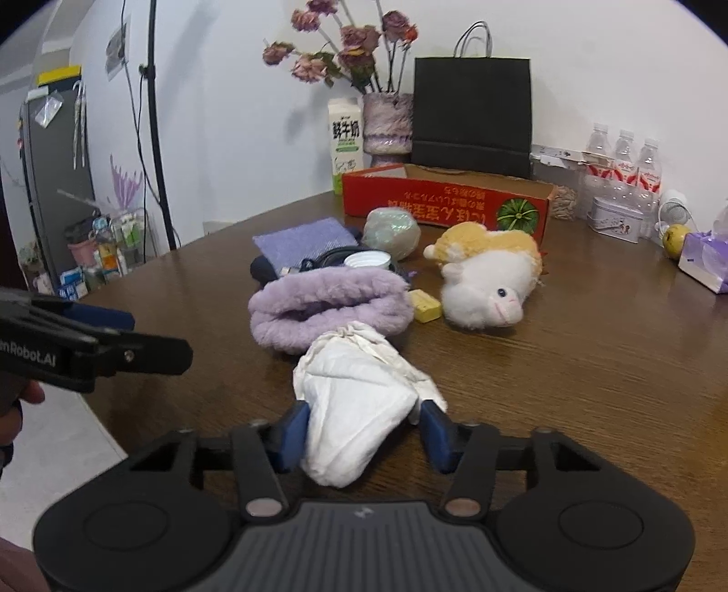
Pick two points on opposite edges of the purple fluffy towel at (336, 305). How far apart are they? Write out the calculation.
Actual size ~ 9.9 cm
Endpoints: (251, 322), (407, 292)
Size in the image = sqrt((407 - 251)**2 + (322 - 292)**2) = 159 px
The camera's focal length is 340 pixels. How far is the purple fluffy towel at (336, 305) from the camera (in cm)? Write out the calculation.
Depth = focal length * actual size / size in the image = 340 * 9.9 / 159 = 21.2 cm
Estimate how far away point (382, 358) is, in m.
0.153
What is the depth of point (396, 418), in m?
0.124
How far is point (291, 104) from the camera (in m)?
0.847
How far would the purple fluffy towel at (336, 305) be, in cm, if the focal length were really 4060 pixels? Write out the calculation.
Depth = focal length * actual size / size in the image = 4060 * 9.9 / 159 = 252.8 cm
